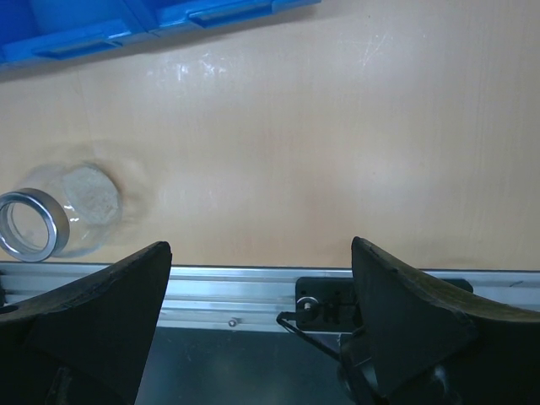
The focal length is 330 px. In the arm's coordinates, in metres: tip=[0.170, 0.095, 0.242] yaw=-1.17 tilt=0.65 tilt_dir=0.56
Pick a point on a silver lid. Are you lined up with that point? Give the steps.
Silver lid: at (36, 198)
Where the gripper would land if it went straight down: (291, 175)
Offset right in the image ≈ -0.219 m
Offset up in the image ≈ -0.006 m
Image right, in the arm's axes = (cos(yaw), sin(yaw)) = (cos(-1.17), sin(-1.17)) = (0.390, -0.921)
Image up, in the arm's axes = (-sin(yaw), cos(yaw)) = (0.921, 0.390)
Move = offset right · image right + offset up · image up = -0.219 · (0.390, -0.921) + (-0.006) · (0.921, 0.390) = (-0.091, 0.199) m
New position = tip + move = (0.170, 0.095) + (-0.091, 0.199) = (0.079, 0.294) m
Length of the move = √((-0.091)² + 0.199²) = 0.219 m
Lined up (within 0.02 m)? 0.219 ≥ 0.02, so no
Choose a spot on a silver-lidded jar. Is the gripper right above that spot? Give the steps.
Silver-lidded jar: at (62, 211)
Where the gripper would land if it went straight down: (291, 175)
Offset right in the image ≈ -0.204 m
Offset up in the image ≈ -0.020 m
Image right, in the arm's axes = (cos(yaw), sin(yaw)) = (cos(-1.17), sin(-1.17)) = (0.390, -0.921)
Image up, in the arm's axes = (-sin(yaw), cos(yaw)) = (0.921, 0.390)
Move = offset right · image right + offset up · image up = -0.204 · (0.390, -0.921) + (-0.020) · (0.921, 0.390) = (-0.098, 0.180) m
New position = tip + move = (0.170, 0.095) + (-0.098, 0.180) = (0.072, 0.275) m
Length of the move = √((-0.098)² + 0.180²) = 0.205 m
Lined up (within 0.02 m)? 0.205 ≥ 0.02, so no
